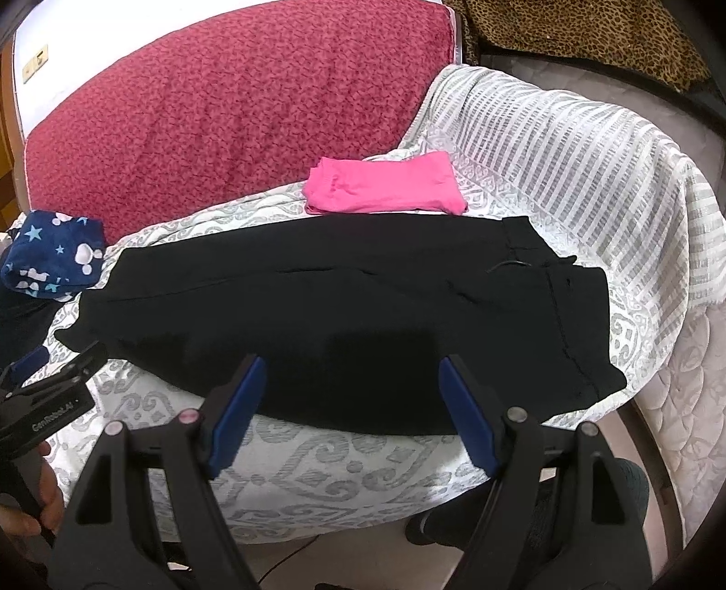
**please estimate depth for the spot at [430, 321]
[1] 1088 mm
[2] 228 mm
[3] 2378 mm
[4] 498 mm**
[2] 228 mm

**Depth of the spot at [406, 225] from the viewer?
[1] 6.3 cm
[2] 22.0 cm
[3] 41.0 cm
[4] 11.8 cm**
[3] 41.0 cm

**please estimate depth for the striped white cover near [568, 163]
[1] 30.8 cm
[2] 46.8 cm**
[1] 30.8 cm

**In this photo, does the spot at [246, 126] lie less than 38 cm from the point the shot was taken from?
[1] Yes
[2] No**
[2] No

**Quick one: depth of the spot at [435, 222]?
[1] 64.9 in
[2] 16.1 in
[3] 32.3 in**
[2] 16.1 in

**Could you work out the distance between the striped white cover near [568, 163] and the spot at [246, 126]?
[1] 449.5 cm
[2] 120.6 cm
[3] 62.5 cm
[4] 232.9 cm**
[3] 62.5 cm

